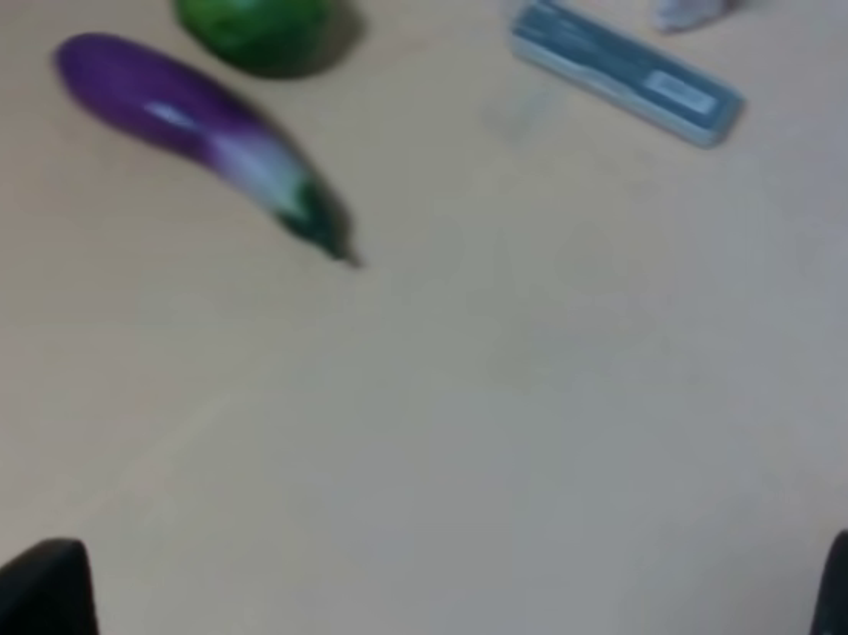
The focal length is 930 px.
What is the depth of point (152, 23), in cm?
53.3
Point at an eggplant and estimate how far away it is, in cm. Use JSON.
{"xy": [201, 129], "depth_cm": 47.1}
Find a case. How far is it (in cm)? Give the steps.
Location: (627, 74)
Endpoints: (609, 100), (638, 43)
Span in the image = √((638 − 609)² + (100 − 43)²) = 64 px
Actual span ≈ 3.3 cm
Distance = focal length × actual span ÷ span in the image = 930 × 3.3 ÷ 64 = 48.0 cm
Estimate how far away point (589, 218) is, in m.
0.48
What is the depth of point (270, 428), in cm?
45.6
